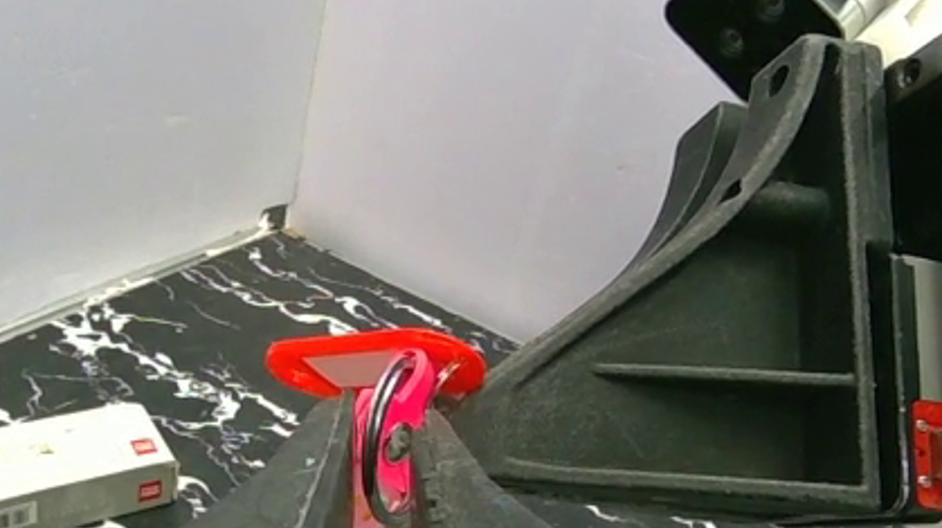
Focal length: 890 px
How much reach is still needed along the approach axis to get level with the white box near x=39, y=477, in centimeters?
13.8 cm
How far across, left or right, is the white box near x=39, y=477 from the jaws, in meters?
0.173 m to the left
